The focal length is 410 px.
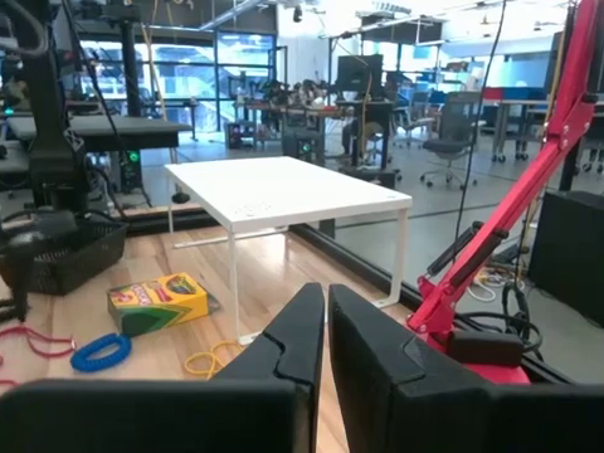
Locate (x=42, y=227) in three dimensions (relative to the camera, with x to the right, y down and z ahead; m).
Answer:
(-0.250, 0.001, 0.385)

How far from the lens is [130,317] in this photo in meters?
0.424

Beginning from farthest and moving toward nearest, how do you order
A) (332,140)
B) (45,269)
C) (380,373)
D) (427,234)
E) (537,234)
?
1. (332,140)
2. (427,234)
3. (537,234)
4. (45,269)
5. (380,373)

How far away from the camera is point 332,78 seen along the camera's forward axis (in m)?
4.057

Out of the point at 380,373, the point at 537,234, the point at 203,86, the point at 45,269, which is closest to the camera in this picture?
the point at 380,373

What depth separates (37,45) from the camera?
0.560 meters

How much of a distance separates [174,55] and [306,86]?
4.154ft

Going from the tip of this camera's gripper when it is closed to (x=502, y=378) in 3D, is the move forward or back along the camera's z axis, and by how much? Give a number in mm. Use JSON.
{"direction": "forward", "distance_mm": 232}

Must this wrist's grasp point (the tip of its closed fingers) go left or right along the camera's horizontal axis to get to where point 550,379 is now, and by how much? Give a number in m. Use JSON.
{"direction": "right", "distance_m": 0.208}

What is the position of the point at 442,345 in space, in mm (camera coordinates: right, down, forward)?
(124, 106, 363)

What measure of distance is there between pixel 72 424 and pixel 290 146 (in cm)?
390.1

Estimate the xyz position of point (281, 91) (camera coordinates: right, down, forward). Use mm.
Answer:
(-204, -1315, 3983)

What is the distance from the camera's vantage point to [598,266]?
2053 millimetres

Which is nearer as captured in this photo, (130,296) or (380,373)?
(380,373)

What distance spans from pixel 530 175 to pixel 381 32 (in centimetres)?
413.4

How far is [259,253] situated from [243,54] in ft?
12.256

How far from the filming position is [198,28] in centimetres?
379.0

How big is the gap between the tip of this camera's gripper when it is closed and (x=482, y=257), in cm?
28.8

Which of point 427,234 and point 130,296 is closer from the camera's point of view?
point 130,296

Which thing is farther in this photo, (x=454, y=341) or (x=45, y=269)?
(x=45, y=269)

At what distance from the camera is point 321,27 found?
393.9cm

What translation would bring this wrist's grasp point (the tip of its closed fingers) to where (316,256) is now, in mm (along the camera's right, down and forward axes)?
(14, 28, 546)

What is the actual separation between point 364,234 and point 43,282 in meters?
2.347

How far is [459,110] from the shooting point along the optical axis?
4049mm

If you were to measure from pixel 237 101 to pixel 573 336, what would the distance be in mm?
3282

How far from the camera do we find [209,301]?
1.651ft

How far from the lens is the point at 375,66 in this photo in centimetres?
386.5
